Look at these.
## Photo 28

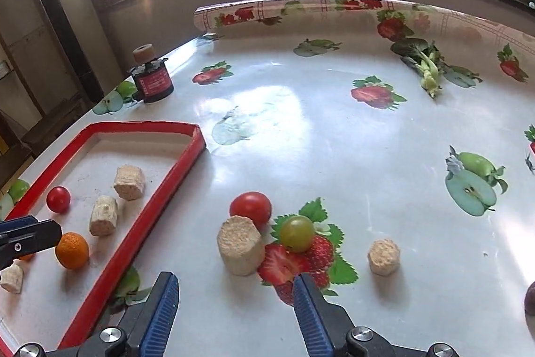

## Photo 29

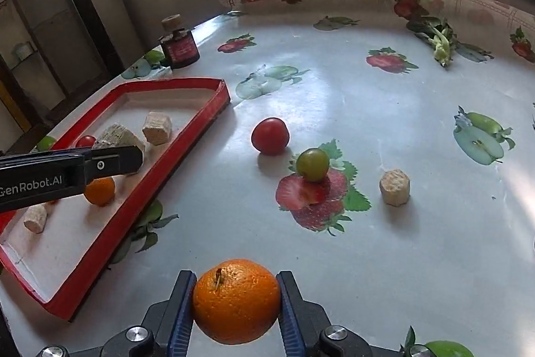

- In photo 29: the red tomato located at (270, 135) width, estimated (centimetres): 3.4
